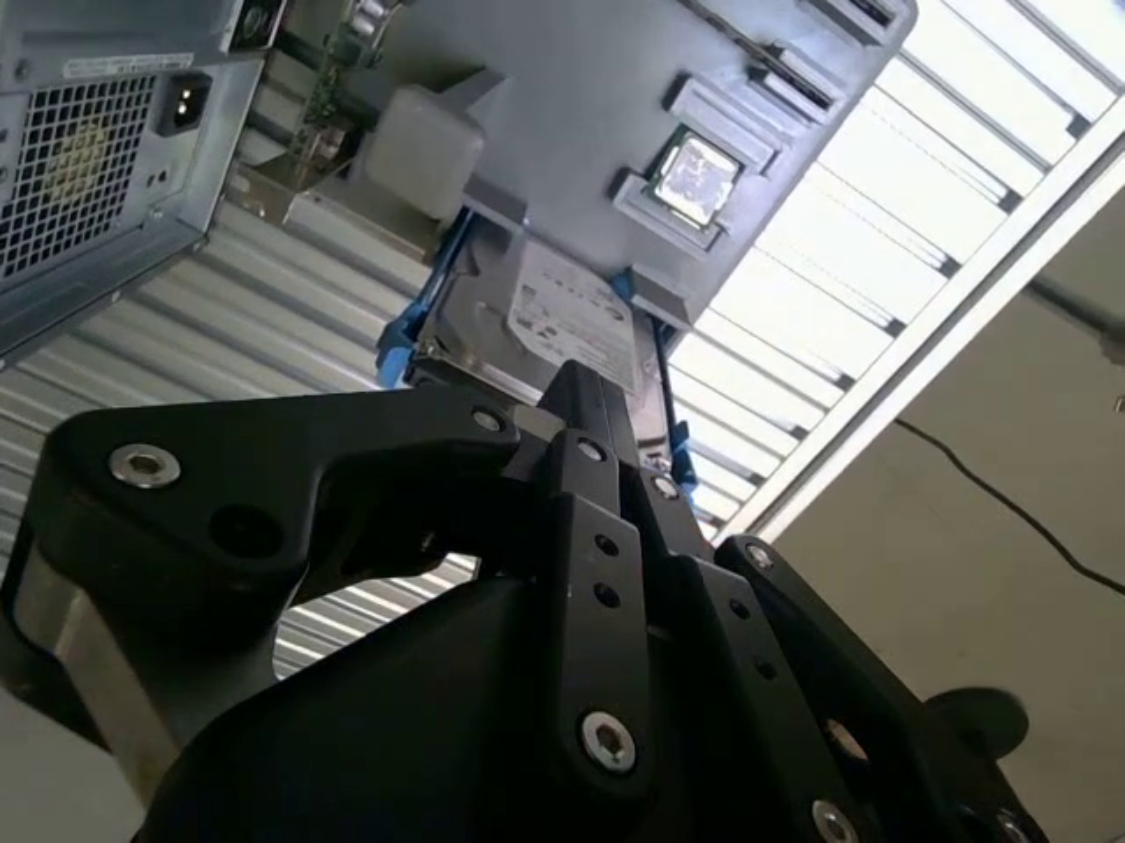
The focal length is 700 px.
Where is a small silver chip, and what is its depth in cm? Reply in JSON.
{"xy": [696, 176], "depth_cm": 32.1}
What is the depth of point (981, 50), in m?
0.307
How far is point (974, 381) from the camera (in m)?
1.244
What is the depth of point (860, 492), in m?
1.408
